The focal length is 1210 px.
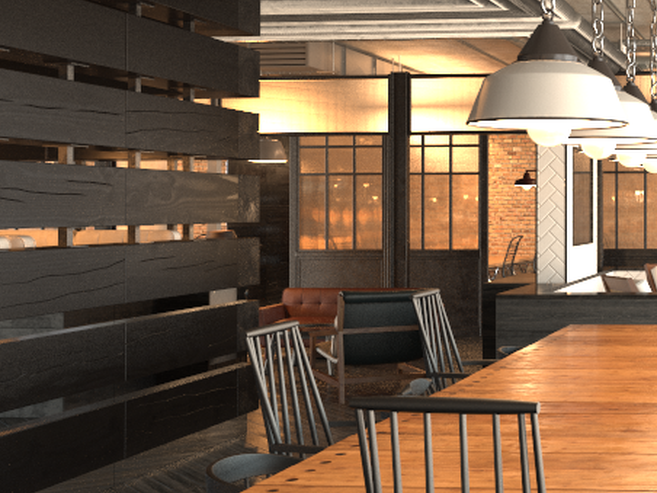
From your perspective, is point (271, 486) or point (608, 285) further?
point (608, 285)

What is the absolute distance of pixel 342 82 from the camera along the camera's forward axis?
41.5 ft

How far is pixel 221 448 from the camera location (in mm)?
7504

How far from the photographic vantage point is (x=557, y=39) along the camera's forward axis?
261 centimetres

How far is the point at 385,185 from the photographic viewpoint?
44.6 feet

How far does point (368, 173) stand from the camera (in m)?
13.7

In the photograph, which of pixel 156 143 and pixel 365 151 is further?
pixel 365 151

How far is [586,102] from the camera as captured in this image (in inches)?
98.7

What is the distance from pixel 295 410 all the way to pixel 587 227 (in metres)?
6.19

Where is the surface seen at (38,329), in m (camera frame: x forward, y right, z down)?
(6.06, -1.22, 0.36)

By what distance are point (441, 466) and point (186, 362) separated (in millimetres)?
4482

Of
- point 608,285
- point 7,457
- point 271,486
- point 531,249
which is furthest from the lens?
point 531,249

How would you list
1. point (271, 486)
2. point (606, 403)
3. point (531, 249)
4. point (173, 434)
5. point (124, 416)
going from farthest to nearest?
point (531, 249) → point (173, 434) → point (124, 416) → point (606, 403) → point (271, 486)

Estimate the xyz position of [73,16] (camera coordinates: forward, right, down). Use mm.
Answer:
(6148, -1122, -1069)

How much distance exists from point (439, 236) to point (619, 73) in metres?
2.90

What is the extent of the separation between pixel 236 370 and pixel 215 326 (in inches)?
15.0

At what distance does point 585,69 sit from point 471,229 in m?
10.8

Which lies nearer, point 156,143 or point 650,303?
point 156,143

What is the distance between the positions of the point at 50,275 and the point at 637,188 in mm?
7910

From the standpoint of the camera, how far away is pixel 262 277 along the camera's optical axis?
63.9 feet

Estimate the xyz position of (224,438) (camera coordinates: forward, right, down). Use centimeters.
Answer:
(772, -56, 113)

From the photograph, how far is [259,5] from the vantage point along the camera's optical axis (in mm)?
7927

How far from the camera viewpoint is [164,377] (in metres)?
7.08
